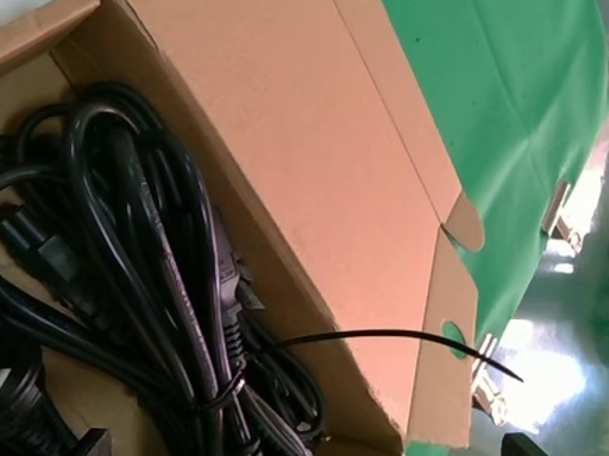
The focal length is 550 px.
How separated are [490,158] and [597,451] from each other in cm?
317.2

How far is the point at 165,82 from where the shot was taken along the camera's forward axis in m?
0.188

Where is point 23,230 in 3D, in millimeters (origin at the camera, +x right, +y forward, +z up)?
(-97, 183, -1)

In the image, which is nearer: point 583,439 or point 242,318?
point 242,318

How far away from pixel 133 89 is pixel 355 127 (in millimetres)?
150

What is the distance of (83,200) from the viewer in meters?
0.169

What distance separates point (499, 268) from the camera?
0.477 meters

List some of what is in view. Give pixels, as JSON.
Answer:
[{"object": "cables", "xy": [125, 293]}, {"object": "thin black tie", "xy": [400, 333]}]

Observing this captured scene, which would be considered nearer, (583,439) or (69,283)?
(69,283)

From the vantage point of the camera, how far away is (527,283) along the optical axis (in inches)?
20.25

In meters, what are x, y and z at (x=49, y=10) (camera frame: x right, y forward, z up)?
(-0.075, 0.154, 0.064)

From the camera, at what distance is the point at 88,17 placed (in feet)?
0.585

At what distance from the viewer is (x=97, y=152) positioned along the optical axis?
177mm

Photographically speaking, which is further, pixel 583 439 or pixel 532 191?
pixel 583 439

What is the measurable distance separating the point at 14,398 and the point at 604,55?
73.4 cm

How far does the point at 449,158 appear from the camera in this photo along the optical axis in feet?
1.377

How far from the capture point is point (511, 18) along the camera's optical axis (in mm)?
505

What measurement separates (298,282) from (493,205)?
29.6 centimetres
